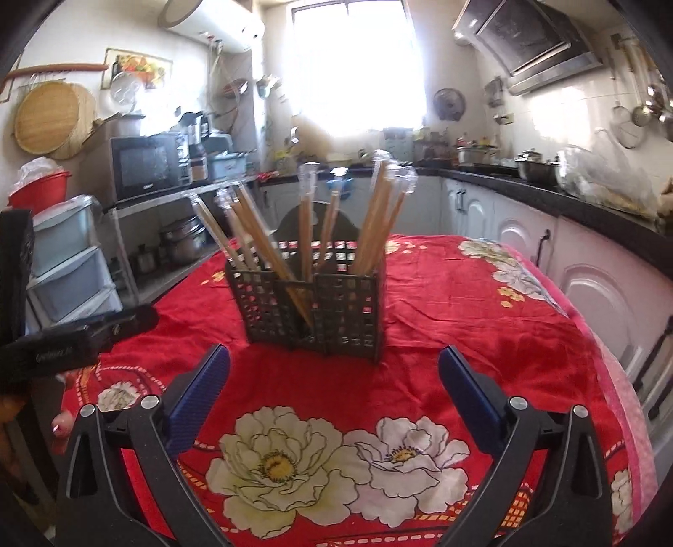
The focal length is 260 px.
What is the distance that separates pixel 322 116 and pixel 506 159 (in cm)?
156.6

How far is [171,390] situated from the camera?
69 mm

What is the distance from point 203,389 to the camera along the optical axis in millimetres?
81

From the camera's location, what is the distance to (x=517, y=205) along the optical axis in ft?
1.922

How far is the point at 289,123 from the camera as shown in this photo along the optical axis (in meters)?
1.991

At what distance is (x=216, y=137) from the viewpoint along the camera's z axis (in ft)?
4.732

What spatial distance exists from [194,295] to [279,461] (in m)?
0.388

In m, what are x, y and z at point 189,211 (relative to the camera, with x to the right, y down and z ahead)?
(-0.982, -0.442, 1.511)

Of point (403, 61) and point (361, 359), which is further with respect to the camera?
point (403, 61)

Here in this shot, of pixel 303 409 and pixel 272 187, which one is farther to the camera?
pixel 272 187

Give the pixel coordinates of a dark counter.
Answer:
(589, 210)

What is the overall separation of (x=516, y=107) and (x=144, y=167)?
211.3 cm

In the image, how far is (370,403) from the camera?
8.74 inches

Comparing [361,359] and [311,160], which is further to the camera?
[311,160]

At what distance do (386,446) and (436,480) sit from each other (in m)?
0.053

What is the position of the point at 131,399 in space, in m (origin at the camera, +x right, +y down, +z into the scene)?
(-0.246, 0.149, 0.213)

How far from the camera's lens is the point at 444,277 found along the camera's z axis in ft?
1.383

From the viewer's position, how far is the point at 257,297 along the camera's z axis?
0.290m

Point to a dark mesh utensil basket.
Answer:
(316, 311)
